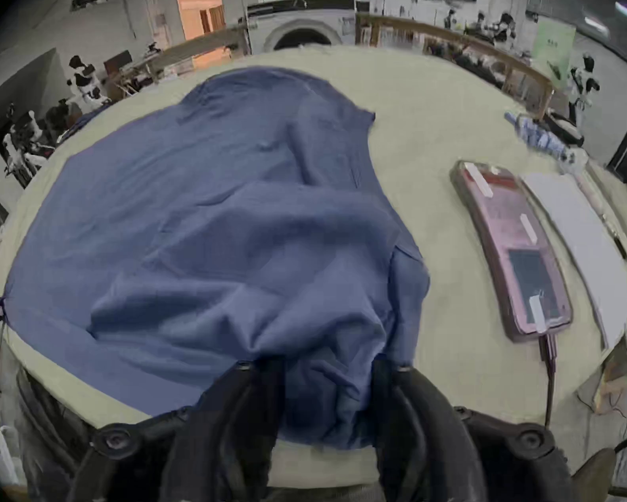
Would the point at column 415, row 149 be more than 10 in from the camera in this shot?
No
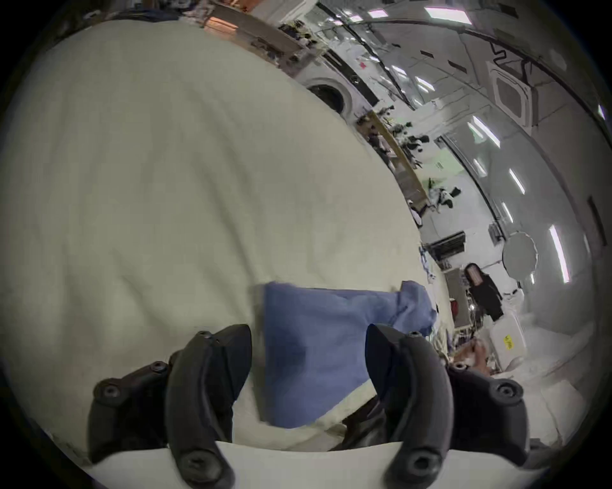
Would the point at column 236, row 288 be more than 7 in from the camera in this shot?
No
